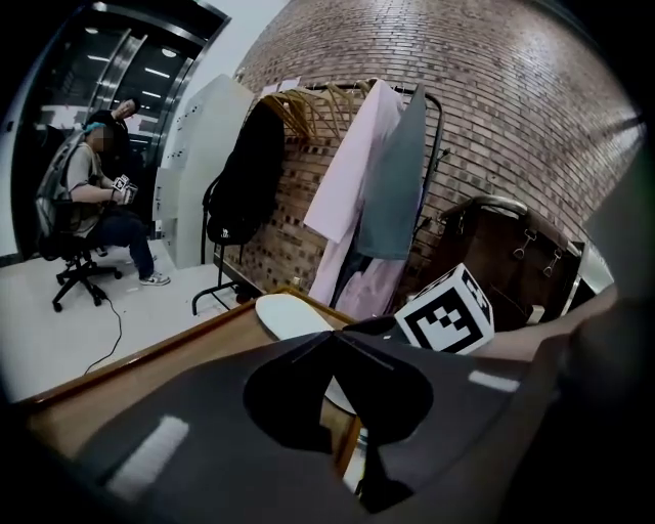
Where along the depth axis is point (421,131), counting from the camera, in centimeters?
Roughly 27.4 cm.

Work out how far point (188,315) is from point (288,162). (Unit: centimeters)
Around 132.5 cm, point to point.

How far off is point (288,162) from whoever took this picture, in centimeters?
Around 96.1 cm.

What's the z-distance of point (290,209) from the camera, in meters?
Approximately 1.004 m.

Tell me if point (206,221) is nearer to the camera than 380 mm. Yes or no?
no

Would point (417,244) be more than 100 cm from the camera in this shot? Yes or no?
no

